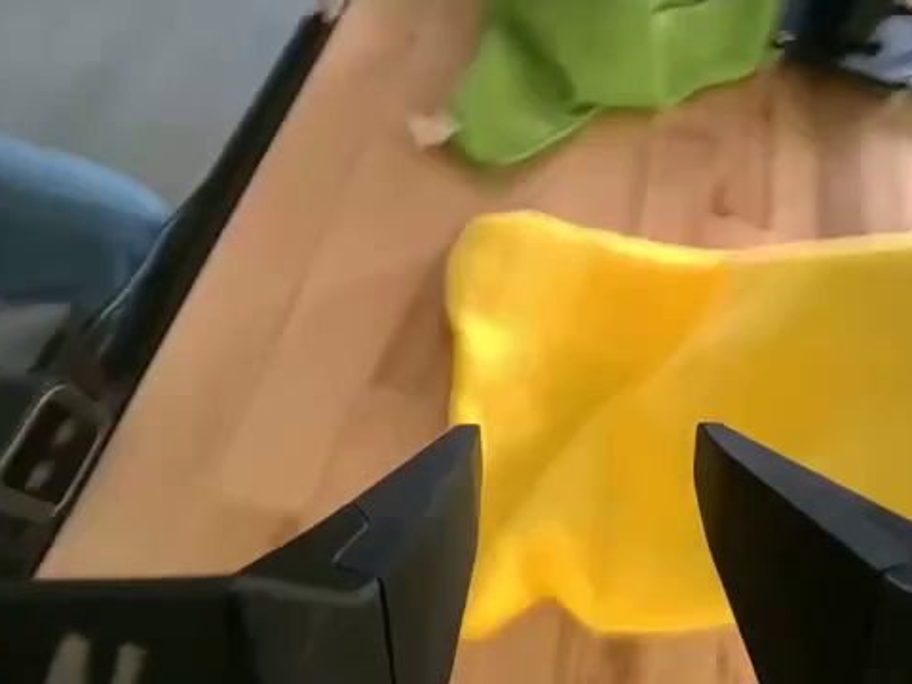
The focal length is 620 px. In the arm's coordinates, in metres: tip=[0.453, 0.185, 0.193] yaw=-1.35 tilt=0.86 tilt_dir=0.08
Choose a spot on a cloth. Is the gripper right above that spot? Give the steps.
Cloth: pixel (584, 56)
Where the gripper would land: (490, 583)
Error right in the picture ≈ 0.046 m
Error up in the picture ≈ 0.319 m
Picture right, in the arm's axes = (cos(yaw), sin(yaw)) = (cos(-1.35), sin(-1.35)) = (0.219, -0.976)
Picture up, in the arm's axes = (-sin(yaw), cos(yaw)) = (0.976, 0.219)
Move = error right × picture right + error up × picture up = 0.046 × (0.219, -0.976) + 0.319 × (0.976, 0.219) = (0.321, 0.025) m
Goal = tip + move = (0.453, 0.185) + (0.321, 0.025) = (0.774, 0.210) m
Length of the move = √(0.321² + 0.025²) = 0.322 m
Lined up (within 0.02 m)? 0.322 ≥ 0.02, so no
